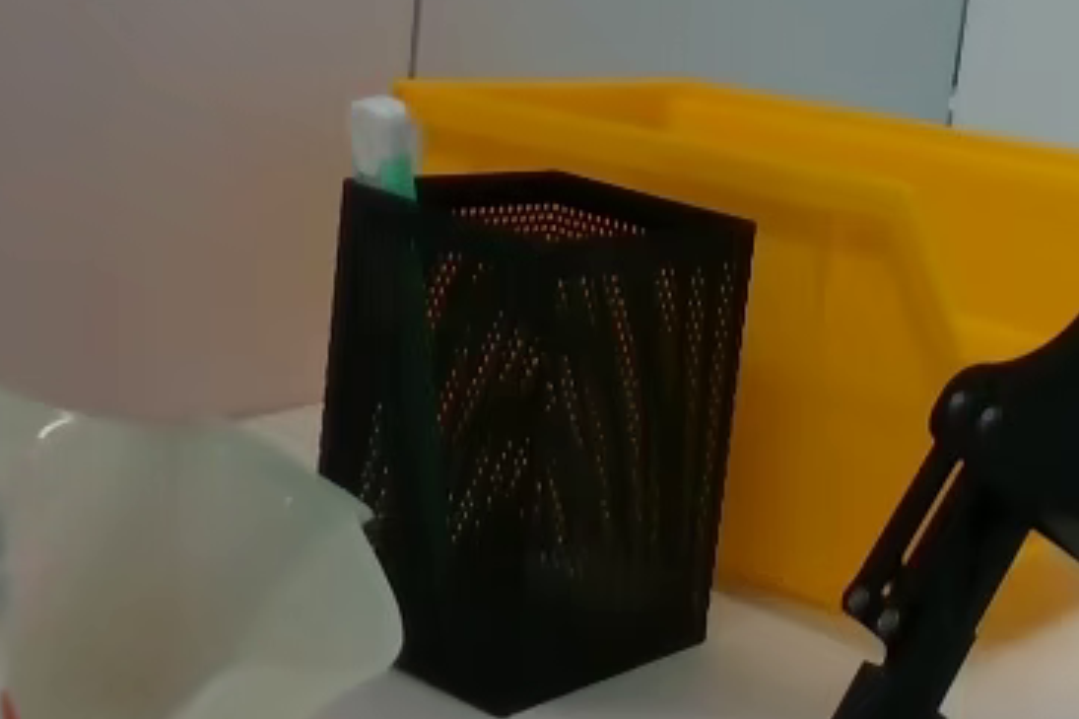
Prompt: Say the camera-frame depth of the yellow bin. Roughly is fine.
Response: It's 45 centimetres away.

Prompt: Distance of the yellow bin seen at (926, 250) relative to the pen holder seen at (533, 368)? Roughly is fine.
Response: Close to 11 centimetres.

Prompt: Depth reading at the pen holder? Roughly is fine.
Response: 39 centimetres, roughly.

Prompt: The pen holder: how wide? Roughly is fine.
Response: Maybe 10 centimetres.

